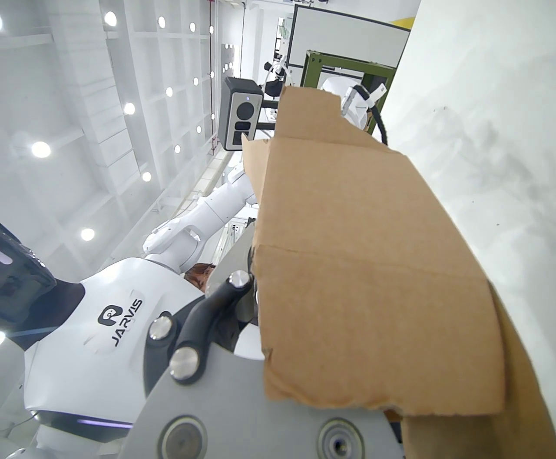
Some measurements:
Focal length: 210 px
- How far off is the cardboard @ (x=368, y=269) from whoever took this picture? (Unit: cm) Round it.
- approx. 6 cm
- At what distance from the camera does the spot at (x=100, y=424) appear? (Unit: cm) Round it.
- approx. 25 cm
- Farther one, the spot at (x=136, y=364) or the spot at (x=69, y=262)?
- the spot at (x=69, y=262)
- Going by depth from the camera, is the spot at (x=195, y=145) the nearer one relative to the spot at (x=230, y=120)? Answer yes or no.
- no
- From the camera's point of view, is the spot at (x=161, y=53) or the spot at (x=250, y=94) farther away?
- the spot at (x=161, y=53)
